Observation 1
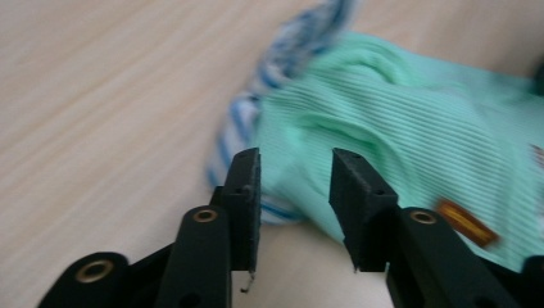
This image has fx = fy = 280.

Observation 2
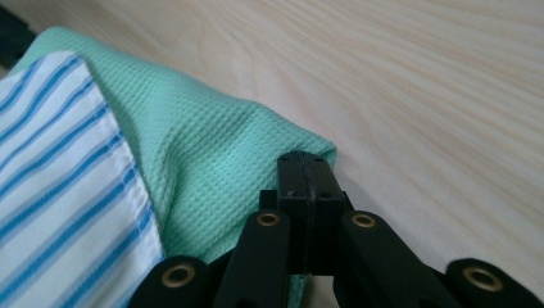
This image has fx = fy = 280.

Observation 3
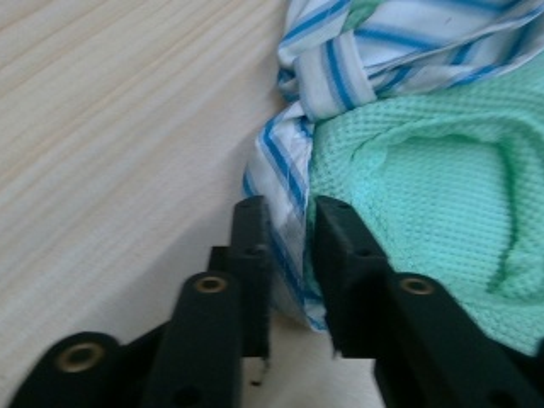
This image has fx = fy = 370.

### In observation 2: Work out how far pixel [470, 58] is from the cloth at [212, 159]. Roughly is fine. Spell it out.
thirteen centimetres

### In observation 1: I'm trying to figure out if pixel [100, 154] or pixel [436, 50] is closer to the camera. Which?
pixel [100, 154]

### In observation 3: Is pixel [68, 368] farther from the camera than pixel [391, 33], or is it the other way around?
pixel [391, 33]

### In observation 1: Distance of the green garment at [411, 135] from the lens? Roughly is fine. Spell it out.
fifteen centimetres

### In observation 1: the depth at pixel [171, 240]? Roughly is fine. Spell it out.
fourteen centimetres

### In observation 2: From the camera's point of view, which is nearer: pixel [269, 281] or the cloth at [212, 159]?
pixel [269, 281]

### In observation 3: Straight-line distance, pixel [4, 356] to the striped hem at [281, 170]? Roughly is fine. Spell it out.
ten centimetres

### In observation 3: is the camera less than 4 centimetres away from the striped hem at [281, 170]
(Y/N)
N

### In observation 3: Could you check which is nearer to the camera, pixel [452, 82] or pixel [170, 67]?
pixel [452, 82]

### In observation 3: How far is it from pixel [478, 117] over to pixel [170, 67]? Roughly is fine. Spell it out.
eleven centimetres

